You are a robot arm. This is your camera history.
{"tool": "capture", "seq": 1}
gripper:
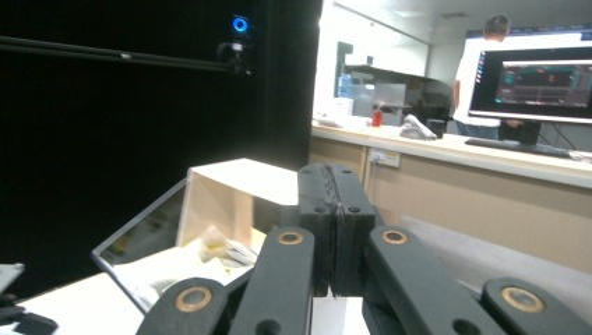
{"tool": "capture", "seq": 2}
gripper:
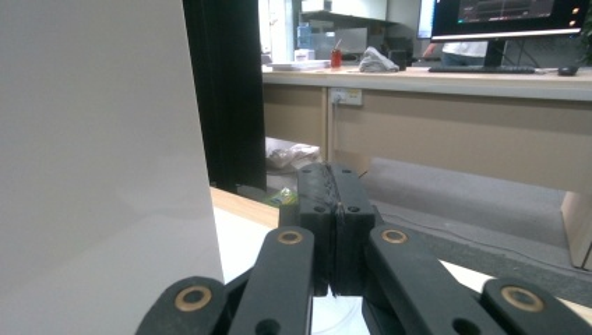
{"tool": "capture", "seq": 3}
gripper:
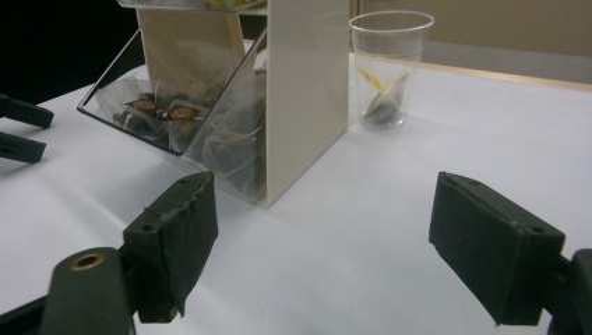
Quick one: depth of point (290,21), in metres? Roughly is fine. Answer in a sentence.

The camera is separated from point (290,21) by 0.2 m.

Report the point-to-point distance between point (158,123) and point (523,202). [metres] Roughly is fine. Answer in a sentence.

The 3D distance between point (158,123) and point (523,202) comes to 0.3 m.

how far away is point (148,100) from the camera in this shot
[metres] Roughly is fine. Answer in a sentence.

Seen from the camera, point (148,100) lies at a depth of 0.2 m.

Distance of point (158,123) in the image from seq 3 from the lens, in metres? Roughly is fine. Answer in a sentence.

From the lens, point (158,123) in the image from seq 3 is about 0.2 m away.

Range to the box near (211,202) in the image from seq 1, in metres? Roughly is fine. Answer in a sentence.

From the lens, the box near (211,202) in the image from seq 1 is about 0.3 m away.

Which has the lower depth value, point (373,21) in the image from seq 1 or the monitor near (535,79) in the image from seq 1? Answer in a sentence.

The nearer to the camera, of point (373,21) in the image from seq 1 and the monitor near (535,79) in the image from seq 1, is the monitor near (535,79) in the image from seq 1.

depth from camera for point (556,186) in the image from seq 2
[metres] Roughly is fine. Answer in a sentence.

The distance between the camera and point (556,186) in the image from seq 2 comes out to 1.2 m.

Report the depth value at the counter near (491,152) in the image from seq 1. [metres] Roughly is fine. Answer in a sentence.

The range from the camera to the counter near (491,152) in the image from seq 1 is 1.4 m.

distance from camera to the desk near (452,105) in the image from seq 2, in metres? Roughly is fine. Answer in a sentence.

The depth of the desk near (452,105) in the image from seq 2 is 1.3 m.

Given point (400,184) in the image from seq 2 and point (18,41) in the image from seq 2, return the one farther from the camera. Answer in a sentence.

Between point (400,184) in the image from seq 2 and point (18,41) in the image from seq 2, the more distant from the lens is point (400,184) in the image from seq 2.

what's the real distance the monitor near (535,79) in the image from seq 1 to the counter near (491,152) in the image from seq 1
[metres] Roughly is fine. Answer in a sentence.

Going straight from the monitor near (535,79) in the image from seq 1 to the counter near (491,152) in the image from seq 1 covers 0.5 m.

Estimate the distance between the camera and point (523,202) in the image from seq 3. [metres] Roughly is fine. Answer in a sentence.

The camera is separated from point (523,202) in the image from seq 3 by 0.2 m.

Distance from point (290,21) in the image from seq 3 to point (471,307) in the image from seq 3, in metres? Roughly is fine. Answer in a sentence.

As the crow flies, point (471,307) in the image from seq 3 to point (290,21) in the image from seq 3 is 0.2 m.

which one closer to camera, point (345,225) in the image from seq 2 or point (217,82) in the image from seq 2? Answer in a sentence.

Comparing point (345,225) in the image from seq 2 and point (217,82) in the image from seq 2, the smaller distance from the camera belongs to point (345,225) in the image from seq 2.

